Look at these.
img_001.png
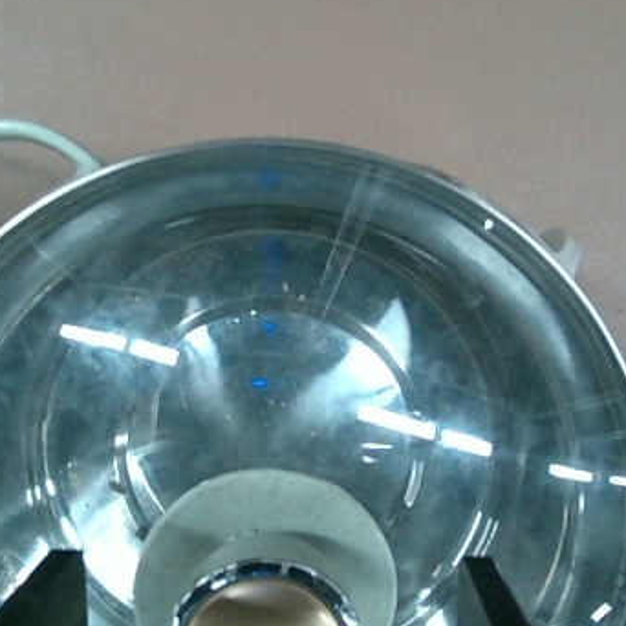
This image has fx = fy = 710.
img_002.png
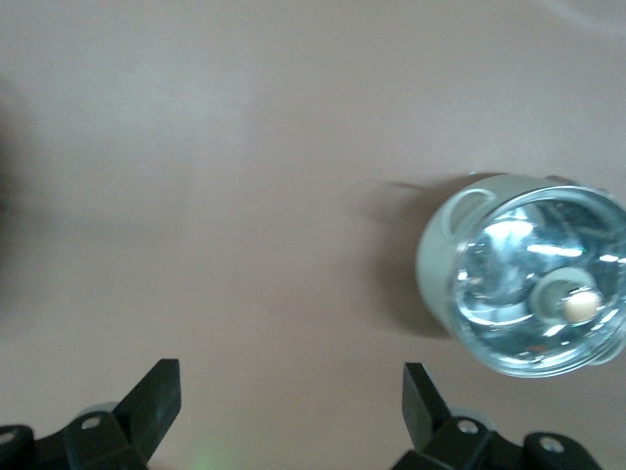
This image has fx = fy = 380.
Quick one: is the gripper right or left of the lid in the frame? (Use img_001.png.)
right
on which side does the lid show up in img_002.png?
right
